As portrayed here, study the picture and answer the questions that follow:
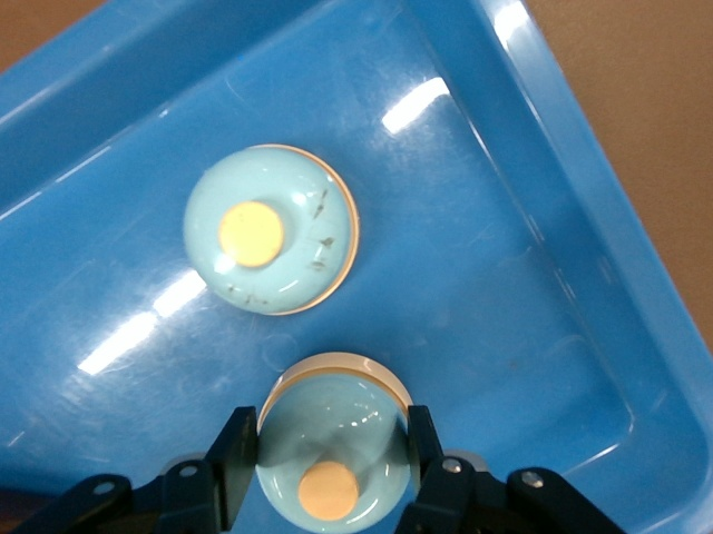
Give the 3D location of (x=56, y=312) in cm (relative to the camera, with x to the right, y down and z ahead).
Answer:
(-13.0, 1.9, 18.3)

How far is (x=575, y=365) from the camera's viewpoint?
7.11 inches

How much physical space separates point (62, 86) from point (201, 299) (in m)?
0.090

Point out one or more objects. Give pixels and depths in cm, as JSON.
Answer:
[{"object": "light blue bell", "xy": [332, 451], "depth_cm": 13.6}]

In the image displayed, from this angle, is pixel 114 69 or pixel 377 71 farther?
pixel 377 71

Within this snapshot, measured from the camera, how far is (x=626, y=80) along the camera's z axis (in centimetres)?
17.0

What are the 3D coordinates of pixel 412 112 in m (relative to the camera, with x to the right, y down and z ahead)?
(0.021, -0.062, 0.171)

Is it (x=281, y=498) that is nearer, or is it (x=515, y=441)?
(x=281, y=498)

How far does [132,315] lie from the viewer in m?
0.183

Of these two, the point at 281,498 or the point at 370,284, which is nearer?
the point at 281,498

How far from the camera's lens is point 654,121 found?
0.171 m

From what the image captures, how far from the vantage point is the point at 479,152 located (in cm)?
17.2

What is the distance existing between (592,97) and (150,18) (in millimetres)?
164

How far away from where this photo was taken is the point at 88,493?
0.102m

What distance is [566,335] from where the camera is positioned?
179 mm

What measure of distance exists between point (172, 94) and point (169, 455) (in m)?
0.154

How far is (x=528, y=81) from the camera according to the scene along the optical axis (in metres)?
0.140

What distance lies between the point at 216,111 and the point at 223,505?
0.463ft
